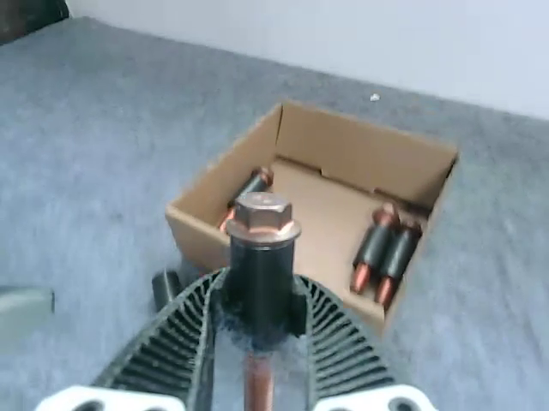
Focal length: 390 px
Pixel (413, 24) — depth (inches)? 15.7 in.
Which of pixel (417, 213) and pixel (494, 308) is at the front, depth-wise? Pixel (494, 308).
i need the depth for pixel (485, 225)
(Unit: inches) 11.7 in.
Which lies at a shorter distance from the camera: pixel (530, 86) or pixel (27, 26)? Pixel (530, 86).
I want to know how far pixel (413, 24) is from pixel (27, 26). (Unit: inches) 24.0 in.
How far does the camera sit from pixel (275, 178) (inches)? 13.5 in.
